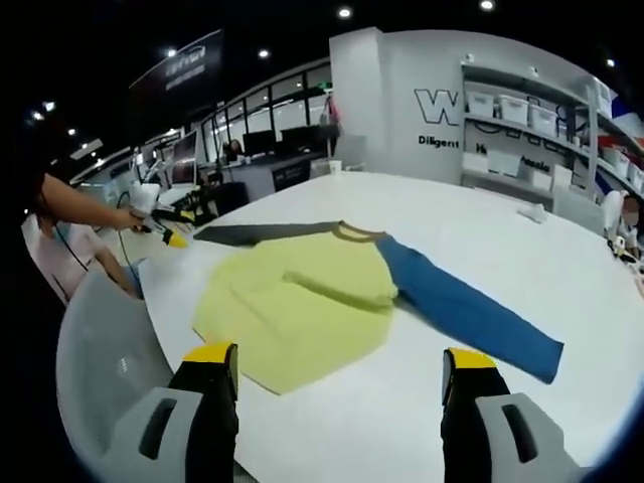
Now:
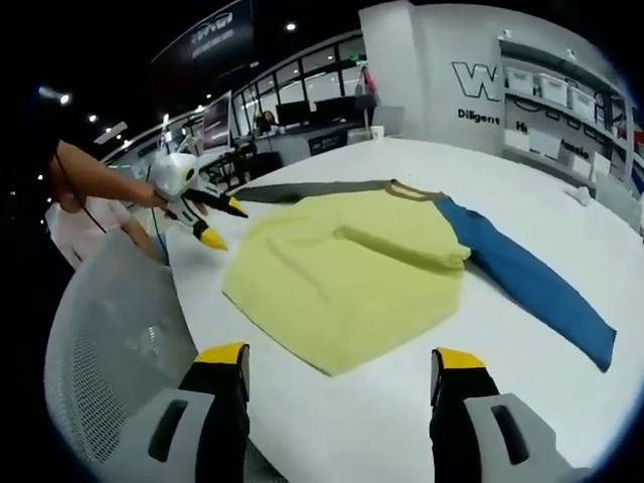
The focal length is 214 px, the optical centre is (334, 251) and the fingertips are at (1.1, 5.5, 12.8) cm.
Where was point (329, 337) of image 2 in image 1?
[277, 365]
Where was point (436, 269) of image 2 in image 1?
[367, 307]
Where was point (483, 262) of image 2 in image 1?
[413, 299]
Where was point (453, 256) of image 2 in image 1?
[381, 296]
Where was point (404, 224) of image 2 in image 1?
[344, 267]
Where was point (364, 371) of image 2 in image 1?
[307, 392]
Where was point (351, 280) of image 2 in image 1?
[296, 319]
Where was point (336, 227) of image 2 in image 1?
[285, 272]
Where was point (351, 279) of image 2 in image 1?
[296, 318]
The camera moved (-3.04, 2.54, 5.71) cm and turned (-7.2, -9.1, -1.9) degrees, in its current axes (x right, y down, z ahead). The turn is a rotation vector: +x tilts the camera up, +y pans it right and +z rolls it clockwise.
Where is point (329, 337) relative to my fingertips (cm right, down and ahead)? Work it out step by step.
Match in image 1: (277, 365)
Lens distortion: too large to triangulate
Depth by eye ~ 19.8 cm
Right of the camera ~ -0.5 cm
Down from the camera ~ 8.4 cm
From the fingertips = (right, down, depth) - fingertips = (-0.5, 8.4, 19.8) - (1.1, 5.5, 12.8) = (-1.6, 2.9, 7.0) cm
If I closed now, would that point be between the fingertips? no
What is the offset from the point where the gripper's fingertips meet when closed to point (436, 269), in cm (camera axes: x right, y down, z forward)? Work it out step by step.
Match in image 1: (367, 307)
Lens distortion: too large to triangulate
Depth by eye ~ 24.2 cm
Right of the camera ~ 12.6 cm
Down from the camera ~ 2.1 cm
From the fingertips = (right, down, depth) - fingertips = (12.6, 2.1, 24.2) - (1.1, 5.5, 12.8) = (11.5, -3.4, 11.4) cm
If I closed now, would that point be between the fingertips? no
